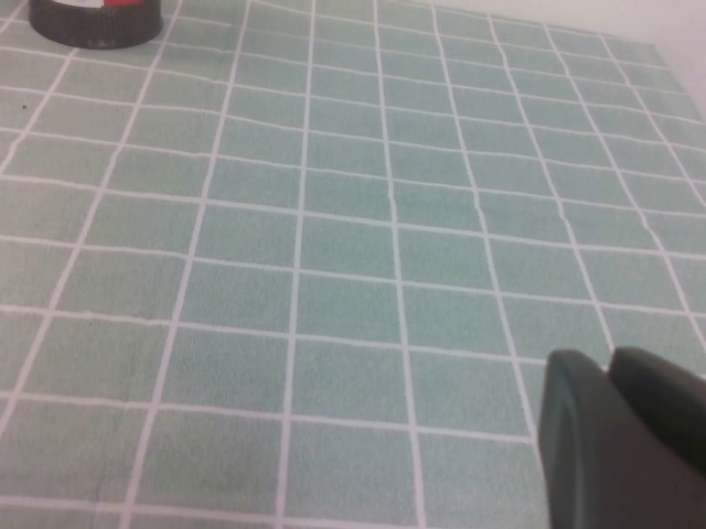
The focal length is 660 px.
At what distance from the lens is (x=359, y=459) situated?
22.9 cm

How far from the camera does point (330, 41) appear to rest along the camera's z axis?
46.2 centimetres

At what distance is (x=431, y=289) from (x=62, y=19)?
0.857ft

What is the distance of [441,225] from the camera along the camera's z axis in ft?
1.093

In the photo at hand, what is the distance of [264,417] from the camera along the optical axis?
23.4cm

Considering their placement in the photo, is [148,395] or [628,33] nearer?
[148,395]

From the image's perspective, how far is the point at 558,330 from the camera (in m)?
0.294

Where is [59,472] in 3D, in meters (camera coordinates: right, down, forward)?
(-0.088, 0.062, 0.206)

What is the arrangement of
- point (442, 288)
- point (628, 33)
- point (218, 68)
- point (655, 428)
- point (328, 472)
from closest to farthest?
point (655, 428) → point (328, 472) → point (442, 288) → point (218, 68) → point (628, 33)

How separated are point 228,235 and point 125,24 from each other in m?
0.174

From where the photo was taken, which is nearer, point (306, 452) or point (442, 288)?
point (306, 452)

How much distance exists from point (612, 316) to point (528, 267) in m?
0.043

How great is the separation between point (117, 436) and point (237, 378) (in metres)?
0.046

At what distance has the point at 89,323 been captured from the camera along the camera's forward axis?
0.250m

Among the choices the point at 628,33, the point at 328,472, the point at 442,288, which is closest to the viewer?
the point at 328,472

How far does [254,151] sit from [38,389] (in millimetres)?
173

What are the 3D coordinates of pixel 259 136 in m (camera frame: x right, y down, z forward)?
(-0.046, -0.074, 0.363)

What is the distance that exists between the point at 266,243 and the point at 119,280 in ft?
0.216

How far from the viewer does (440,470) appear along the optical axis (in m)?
0.232

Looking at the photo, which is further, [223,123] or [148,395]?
[223,123]

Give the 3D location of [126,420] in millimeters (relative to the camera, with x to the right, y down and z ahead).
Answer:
(-73, 50, 223)

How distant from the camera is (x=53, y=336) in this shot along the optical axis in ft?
0.795

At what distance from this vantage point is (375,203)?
1.106 feet
